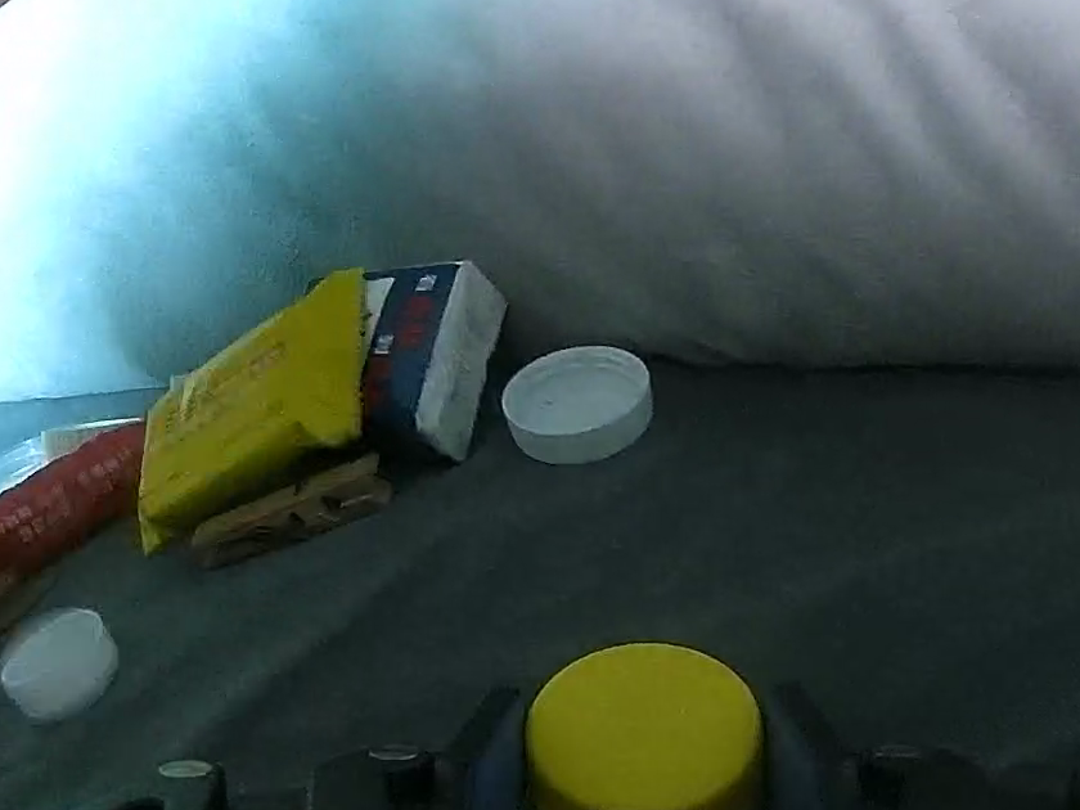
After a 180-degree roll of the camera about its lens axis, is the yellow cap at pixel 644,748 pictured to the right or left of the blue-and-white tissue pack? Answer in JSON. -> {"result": "left"}
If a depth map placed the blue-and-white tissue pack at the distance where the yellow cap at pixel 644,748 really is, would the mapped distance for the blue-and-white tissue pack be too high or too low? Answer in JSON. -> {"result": "too low"}
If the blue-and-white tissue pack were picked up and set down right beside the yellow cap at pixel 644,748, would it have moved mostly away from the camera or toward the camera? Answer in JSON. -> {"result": "toward the camera"}
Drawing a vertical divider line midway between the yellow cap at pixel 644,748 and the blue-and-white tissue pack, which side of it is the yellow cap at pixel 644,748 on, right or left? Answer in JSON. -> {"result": "right"}
